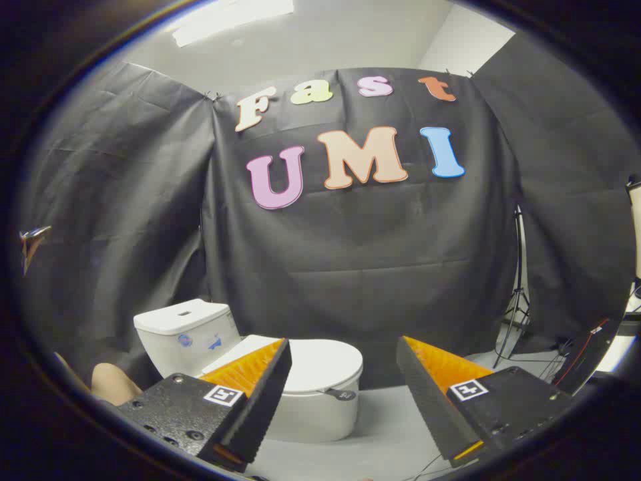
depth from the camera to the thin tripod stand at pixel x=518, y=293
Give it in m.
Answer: 0.717 m
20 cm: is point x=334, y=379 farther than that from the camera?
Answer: yes
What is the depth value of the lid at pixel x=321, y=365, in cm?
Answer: 48.7 cm
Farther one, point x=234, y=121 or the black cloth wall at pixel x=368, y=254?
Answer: point x=234, y=121
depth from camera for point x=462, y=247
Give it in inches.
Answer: 27.3 in
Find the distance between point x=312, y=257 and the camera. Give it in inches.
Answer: 33.1 in
